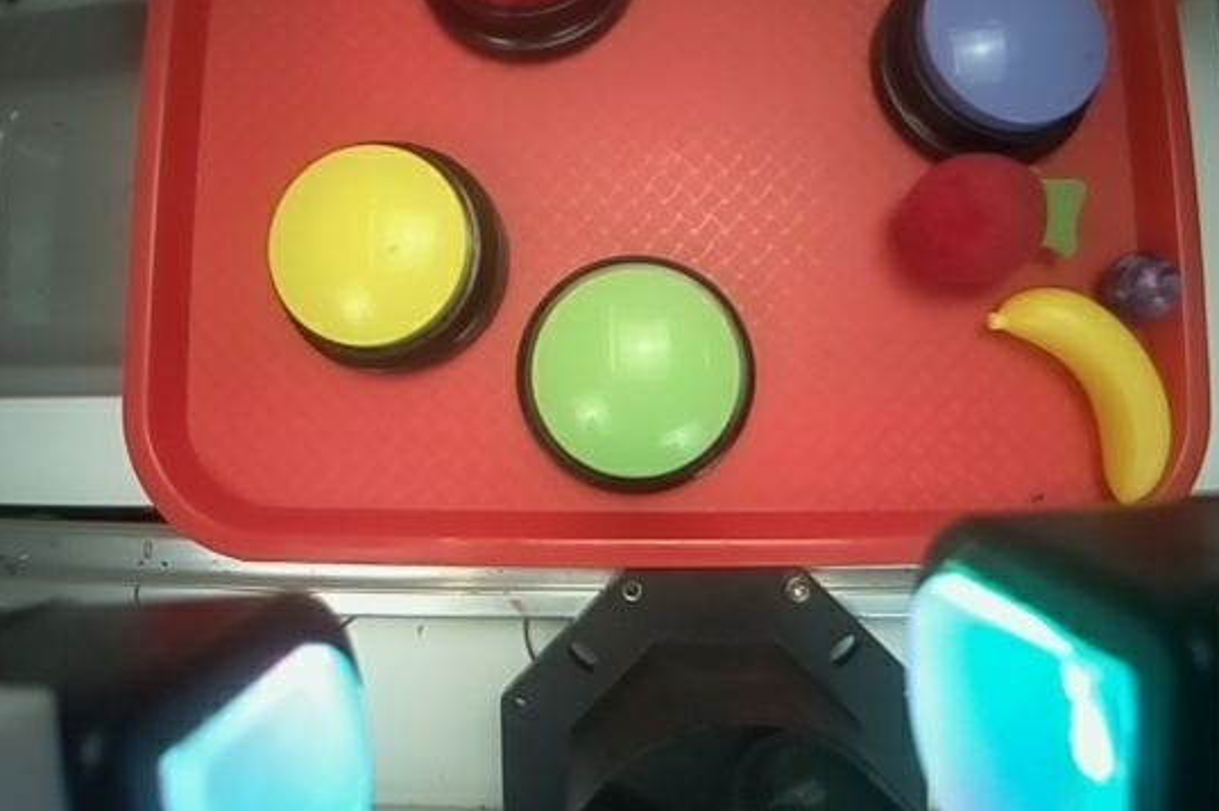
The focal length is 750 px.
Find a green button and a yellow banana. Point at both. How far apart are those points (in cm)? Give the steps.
Green button: at (637, 370), depth ~ 25.2 cm
Yellow banana: at (1106, 388), depth ~ 27.6 cm
Offset across the image ~ 17.7 cm
Depth offset = 27.6 - 25.2 = 2.4 cm
Straight-line distance = sqrt(offset across the image**2 + depth offset**2) = sqrt(17.7**2 + 2.4**2) = 17.9 cm
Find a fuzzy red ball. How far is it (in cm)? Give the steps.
Location: (970, 218)
Edges: (891, 224), (1045, 224)
Apparent span = 1045 - 891 = 154 px
Real span ~ 5.3 cm
Depth = focal length * real span / apparent span = 750 * 5.3 / 154 = 25.8 cm
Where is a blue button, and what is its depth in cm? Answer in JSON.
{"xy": [1011, 32], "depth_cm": 26.4}
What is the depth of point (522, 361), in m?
0.267
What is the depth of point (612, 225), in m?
0.289
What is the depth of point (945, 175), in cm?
26.0
